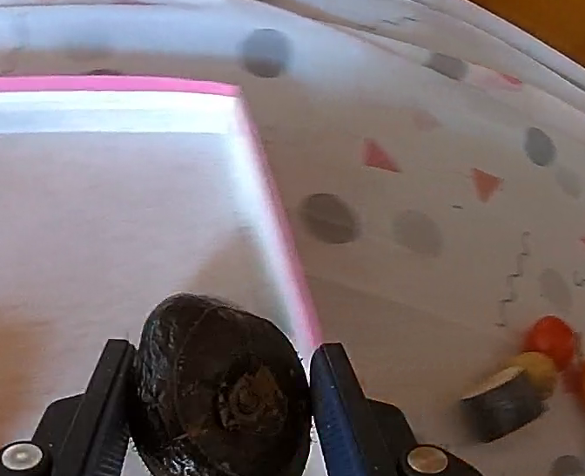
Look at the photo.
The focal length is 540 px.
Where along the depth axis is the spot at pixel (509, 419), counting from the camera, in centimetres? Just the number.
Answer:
20
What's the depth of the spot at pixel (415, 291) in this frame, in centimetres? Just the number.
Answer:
25
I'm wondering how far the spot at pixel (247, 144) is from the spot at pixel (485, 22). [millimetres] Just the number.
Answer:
325
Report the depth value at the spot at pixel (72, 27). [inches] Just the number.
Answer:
11
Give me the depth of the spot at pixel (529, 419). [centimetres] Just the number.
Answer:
20
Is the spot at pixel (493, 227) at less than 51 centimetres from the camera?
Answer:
Yes.
